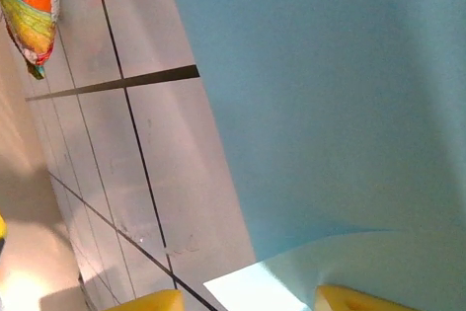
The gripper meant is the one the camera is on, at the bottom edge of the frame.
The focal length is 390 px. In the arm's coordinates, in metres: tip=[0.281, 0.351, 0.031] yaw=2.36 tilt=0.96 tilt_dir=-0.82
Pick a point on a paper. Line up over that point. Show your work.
Paper: pixel (368, 71)
Where the gripper would land: (307, 276)
Error right in the image ≈ 0.014 m
Error up in the image ≈ 0.056 m
Image right, in the arm's axes = (cos(yaw), sin(yaw)) = (cos(2.36), sin(2.36)) = (-0.710, 0.704)
Image up, in the arm's axes = (-sin(yaw), cos(yaw)) = (-0.704, -0.710)
Move = error right × image right + error up × image up = 0.014 × (-0.710, 0.704) + 0.056 × (-0.704, -0.710) = (-0.049, -0.030) m
New position = tip + move = (0.281, 0.351) + (-0.049, -0.030) = (0.232, 0.321) m
Distance to move = √((-0.049)² + (-0.030)²) = 0.057 m
Lined up already (within 0.02 m)? 0.057 ≥ 0.02, so no
